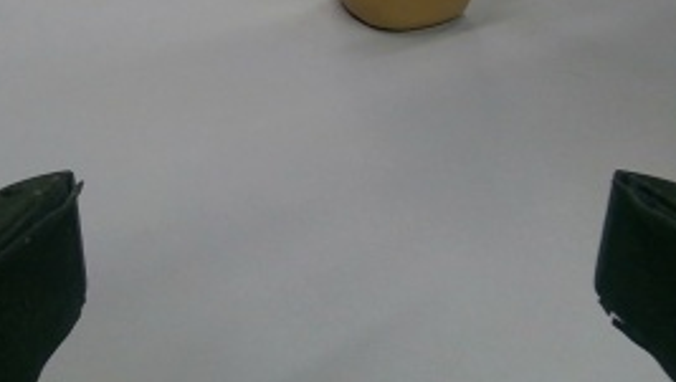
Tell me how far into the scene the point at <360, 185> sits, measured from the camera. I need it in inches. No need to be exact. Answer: 9
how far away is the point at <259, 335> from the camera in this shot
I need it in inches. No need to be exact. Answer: 7
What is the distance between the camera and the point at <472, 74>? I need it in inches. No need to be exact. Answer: 12
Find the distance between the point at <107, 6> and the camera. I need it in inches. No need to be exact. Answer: 12
